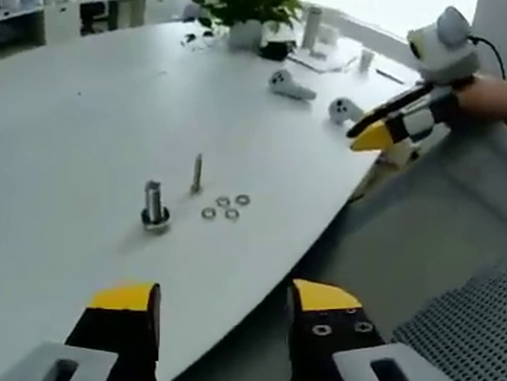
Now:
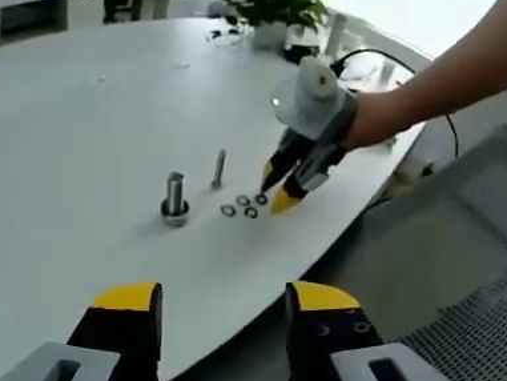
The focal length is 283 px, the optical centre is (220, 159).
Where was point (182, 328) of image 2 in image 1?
[172, 332]
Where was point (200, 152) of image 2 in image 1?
[177, 158]
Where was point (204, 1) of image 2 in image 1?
[180, 5]
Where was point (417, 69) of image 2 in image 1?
[396, 56]
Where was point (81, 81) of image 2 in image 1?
[60, 96]
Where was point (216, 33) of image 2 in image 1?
[190, 37]
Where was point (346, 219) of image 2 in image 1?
[330, 211]
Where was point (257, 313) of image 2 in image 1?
[245, 312]
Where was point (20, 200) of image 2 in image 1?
[8, 219]
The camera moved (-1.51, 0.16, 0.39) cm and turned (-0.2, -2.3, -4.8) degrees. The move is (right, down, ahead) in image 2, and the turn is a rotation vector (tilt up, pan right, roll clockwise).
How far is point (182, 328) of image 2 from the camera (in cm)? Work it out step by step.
Same point in image 1: (172, 332)
Lens distortion: too large to triangulate
Depth: about 23.9 cm
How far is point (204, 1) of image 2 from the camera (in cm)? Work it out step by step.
Same point in image 1: (180, 5)
Lens distortion: too large to triangulate
Depth: about 389.4 cm
